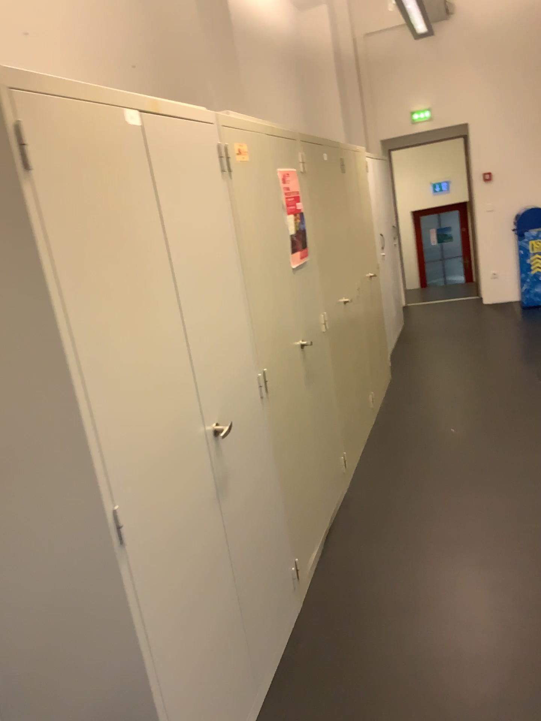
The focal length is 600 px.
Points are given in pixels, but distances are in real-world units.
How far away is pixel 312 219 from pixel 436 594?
73.7 inches

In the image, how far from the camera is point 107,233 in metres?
1.37

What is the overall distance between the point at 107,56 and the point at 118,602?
258cm

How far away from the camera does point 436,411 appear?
13.8 feet

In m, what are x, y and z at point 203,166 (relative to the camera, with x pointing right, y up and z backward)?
(-0.21, 0.59, -1.91)

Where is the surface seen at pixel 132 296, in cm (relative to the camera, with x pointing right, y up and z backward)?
(-33, 14, -145)

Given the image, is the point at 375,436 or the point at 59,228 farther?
the point at 375,436

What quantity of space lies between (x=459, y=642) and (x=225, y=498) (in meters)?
0.99

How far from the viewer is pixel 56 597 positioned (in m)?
1.37

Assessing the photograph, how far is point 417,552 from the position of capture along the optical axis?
104 inches

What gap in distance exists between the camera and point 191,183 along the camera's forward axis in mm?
1820

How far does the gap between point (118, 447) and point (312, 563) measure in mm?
1587

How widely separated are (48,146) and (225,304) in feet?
2.89

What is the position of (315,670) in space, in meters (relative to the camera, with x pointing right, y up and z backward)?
(0.16, -1.09, -2.08)

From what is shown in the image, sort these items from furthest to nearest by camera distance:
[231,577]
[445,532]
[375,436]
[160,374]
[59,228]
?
[375,436]
[445,532]
[231,577]
[160,374]
[59,228]

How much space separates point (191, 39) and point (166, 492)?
282 cm

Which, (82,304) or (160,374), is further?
(160,374)

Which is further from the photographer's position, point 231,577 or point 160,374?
point 231,577

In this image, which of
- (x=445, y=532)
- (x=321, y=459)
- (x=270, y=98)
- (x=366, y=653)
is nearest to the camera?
(x=366, y=653)

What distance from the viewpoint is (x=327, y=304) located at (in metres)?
3.30

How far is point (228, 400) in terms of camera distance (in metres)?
1.95

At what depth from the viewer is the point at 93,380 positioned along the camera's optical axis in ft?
4.24

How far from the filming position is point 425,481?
3242 millimetres
